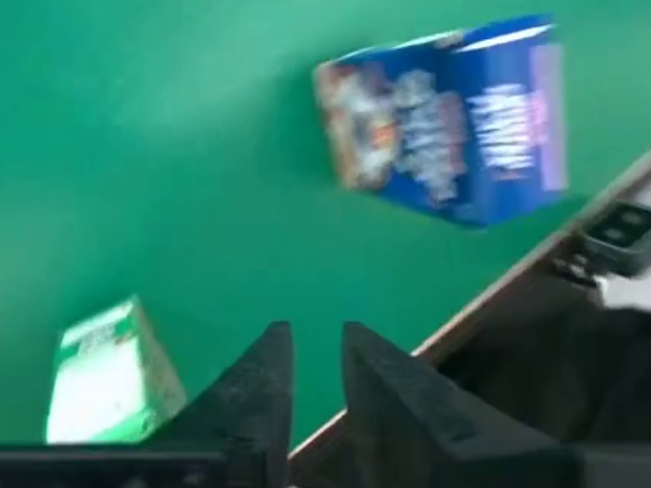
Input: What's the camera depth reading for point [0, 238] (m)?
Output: 0.228 metres
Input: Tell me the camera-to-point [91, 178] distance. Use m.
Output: 0.239 metres
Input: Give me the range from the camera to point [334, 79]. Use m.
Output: 0.261 metres
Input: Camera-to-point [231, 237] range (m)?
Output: 0.281 metres
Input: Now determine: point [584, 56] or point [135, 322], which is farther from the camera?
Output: point [584, 56]
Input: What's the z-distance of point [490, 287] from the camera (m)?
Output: 0.380 metres
